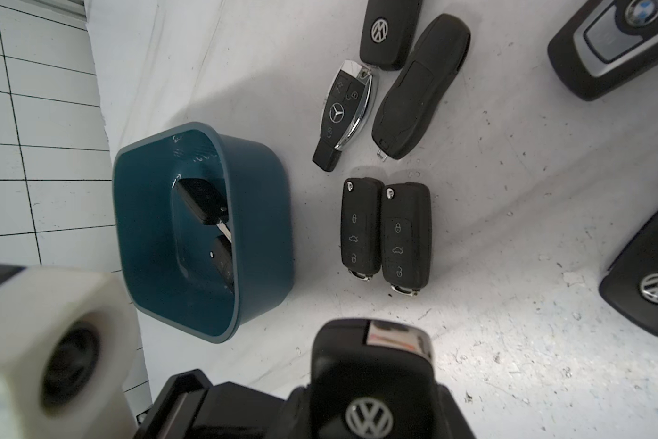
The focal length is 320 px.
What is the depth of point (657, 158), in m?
0.14
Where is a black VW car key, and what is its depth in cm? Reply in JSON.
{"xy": [371, 410], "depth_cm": 8.1}
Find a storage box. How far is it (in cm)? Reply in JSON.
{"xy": [268, 214], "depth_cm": 25.7}
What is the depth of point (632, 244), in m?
0.14
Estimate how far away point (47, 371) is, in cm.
7.1
